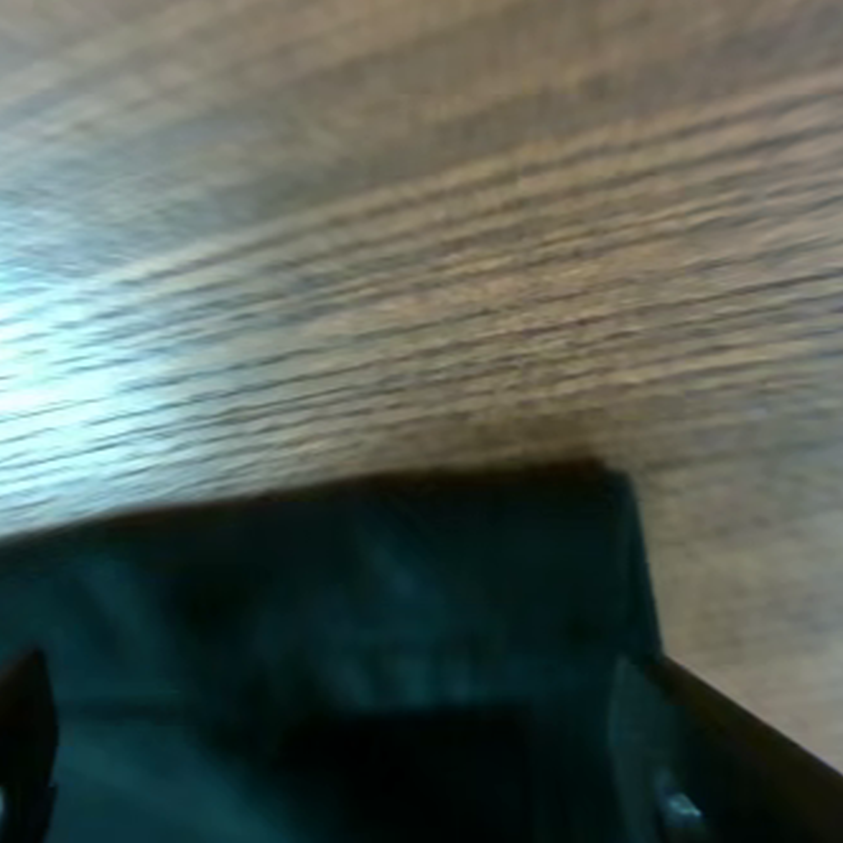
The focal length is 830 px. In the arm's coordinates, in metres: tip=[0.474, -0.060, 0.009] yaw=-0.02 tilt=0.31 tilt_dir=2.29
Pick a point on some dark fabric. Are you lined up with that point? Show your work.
Dark fabric: at (248, 622)
Where the gripper would land: (377, 620)
Gap right in the image ≈ -0.018 m
Gap up in the image ≈ -0.002 m
Image right, in the arm's axes = (cos(yaw), sin(yaw)) = (cos(-0.02), sin(-0.02)) = (1.000, -0.020)
Image up, in the arm's axes = (-sin(yaw), cos(yaw)) = (0.020, 1.000)
Move = gap right * image right + gap up * image up = -0.018 * (1.000, -0.020) + (-0.002) * (0.020, 1.000) = (-0.018, -0.002) m
New position = tip + move = (0.474, -0.060) + (-0.018, -0.002) = (0.456, -0.062) m
Distance to move = sqrt((-0.018)^2 + (-0.002)^2) = 0.018 m
Lined up (within 0.02 m)? 0.018 < 0.02, so yes
